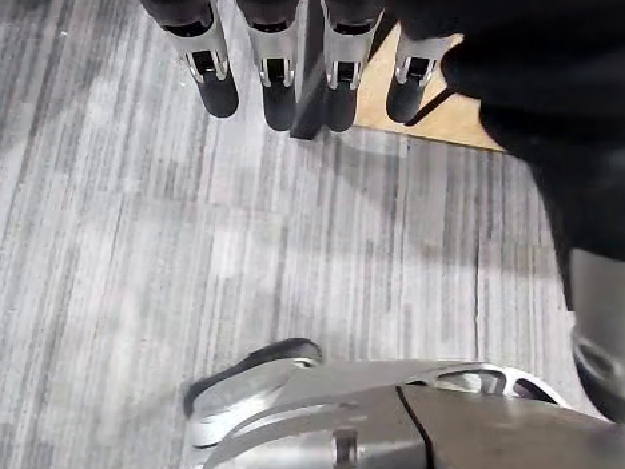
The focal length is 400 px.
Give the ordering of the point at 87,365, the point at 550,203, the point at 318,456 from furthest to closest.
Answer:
the point at 87,365 > the point at 318,456 > the point at 550,203

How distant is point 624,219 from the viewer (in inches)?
3.20

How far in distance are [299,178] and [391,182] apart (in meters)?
0.146

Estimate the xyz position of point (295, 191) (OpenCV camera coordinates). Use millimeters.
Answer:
(-24, -62, 584)

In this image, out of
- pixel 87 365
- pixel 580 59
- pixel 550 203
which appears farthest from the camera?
pixel 87 365

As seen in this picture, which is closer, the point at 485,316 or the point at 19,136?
the point at 19,136

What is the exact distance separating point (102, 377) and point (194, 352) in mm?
108

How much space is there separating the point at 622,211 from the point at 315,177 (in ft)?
1.718

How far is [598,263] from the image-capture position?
0.094 metres

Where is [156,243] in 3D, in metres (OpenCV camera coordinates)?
(-0.202, 0.012, 0.532)

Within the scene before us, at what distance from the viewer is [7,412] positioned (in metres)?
0.475

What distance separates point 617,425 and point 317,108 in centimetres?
46.1

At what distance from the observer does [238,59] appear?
59.1 cm

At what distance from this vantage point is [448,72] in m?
0.087

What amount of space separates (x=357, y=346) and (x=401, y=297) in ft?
0.322

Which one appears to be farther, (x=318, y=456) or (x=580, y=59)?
(x=318, y=456)

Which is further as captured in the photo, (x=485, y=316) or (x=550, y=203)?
(x=485, y=316)

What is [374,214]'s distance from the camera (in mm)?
609

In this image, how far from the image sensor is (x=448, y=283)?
62.2 centimetres

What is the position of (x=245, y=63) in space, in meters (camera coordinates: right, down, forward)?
(-0.099, -0.253, 0.592)

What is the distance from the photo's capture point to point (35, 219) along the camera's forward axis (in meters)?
0.506

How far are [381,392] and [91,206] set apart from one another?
1.594ft

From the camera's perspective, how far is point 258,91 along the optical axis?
589 mm
